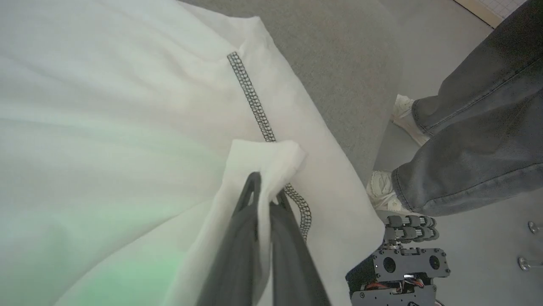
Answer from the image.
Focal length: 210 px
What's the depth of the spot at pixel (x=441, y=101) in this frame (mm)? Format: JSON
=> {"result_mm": 708}
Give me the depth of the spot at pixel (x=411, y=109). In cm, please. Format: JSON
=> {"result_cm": 80.5}
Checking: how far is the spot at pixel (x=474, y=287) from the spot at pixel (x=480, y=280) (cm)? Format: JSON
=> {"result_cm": 4.2}
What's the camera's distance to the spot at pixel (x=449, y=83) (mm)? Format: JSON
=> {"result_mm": 690}
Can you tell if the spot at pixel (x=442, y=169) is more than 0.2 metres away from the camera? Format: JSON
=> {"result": true}
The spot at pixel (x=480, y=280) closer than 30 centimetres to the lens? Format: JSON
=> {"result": false}
